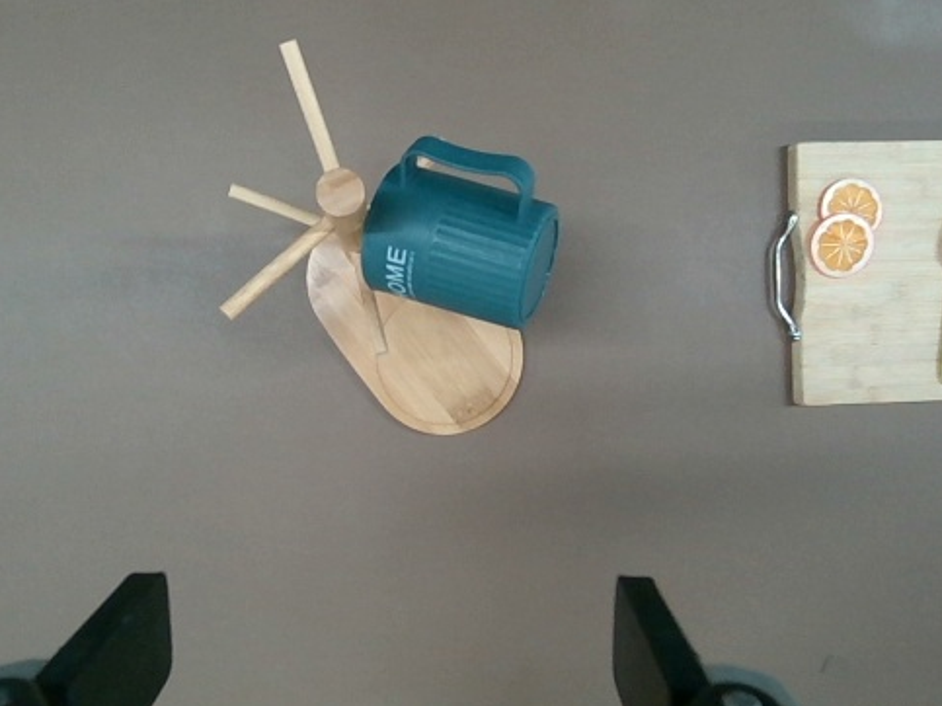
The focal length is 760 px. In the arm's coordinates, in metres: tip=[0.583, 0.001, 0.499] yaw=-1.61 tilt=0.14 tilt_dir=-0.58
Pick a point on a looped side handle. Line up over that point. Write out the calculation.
Looped side handle: at (482, 160)
Going straight down, the gripper lands at: (388, 425)
Offset right in the picture ≈ 0.055 m
Offset up in the picture ≈ 0.164 m
Picture right, in the arm's axes = (cos(yaw), sin(yaw)) = (cos(-1.61), sin(-1.61)) = (-0.039, -0.999)
Picture up, in the arm's axes = (-sin(yaw), cos(yaw)) = (0.999, -0.039)
Move = offset right × picture right + offset up × picture up = 0.055 × (-0.039, -0.999) + 0.164 × (0.999, -0.039) = (0.162, -0.061) m
Target = tip + move = (0.583, 0.001) + (0.162, -0.061) = (0.745, -0.060) m
Distance to move = √(0.162² + (-0.061)²) = 0.173 m
Lined up to begin with (within 0.02 m)? 0.173 ≥ 0.02, so no
